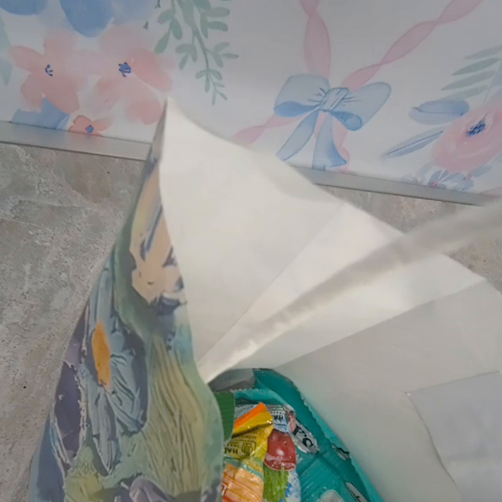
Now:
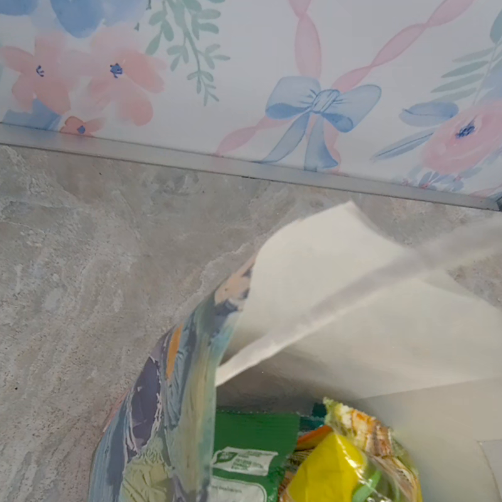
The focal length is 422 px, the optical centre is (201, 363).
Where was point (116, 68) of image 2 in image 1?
[125, 66]
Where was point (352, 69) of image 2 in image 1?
[362, 67]
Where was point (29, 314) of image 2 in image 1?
[37, 312]
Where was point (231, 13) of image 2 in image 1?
[241, 11]
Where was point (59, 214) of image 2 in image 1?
[68, 213]
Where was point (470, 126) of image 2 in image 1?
[481, 124]
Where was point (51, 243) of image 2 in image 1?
[60, 242]
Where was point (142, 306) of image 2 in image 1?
hidden
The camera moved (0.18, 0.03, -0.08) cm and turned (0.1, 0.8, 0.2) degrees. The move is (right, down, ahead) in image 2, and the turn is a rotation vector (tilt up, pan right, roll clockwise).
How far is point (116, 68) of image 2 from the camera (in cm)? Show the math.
Match in image 1: (125, 66)
Lens distortion: small, but non-square pixels can throw off triangulation
Estimated depth ≈ 38.8 cm
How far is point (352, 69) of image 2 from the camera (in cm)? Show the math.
Match in image 1: (362, 67)
Lens distortion: small, but non-square pixels can throw off triangulation
Estimated depth ≈ 45.3 cm
